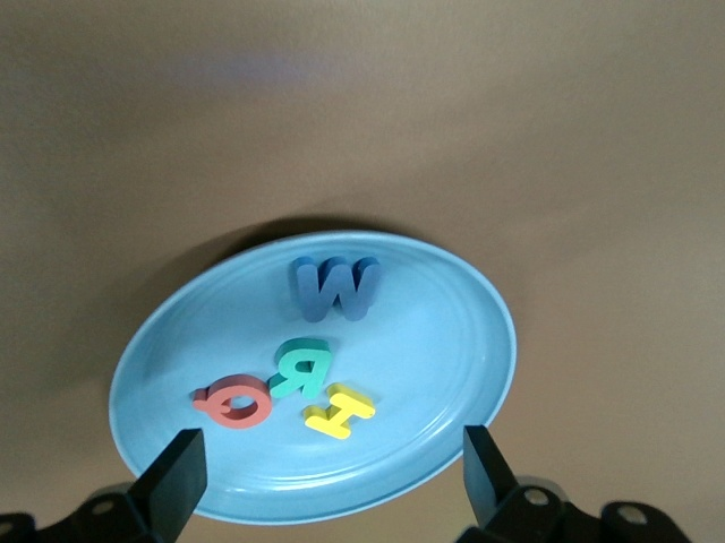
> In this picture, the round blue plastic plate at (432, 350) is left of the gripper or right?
Right.
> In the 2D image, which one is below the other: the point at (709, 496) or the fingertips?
The point at (709, 496).
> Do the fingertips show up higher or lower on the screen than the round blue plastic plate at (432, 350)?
Lower.
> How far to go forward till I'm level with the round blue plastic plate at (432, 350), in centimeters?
7.5 cm.
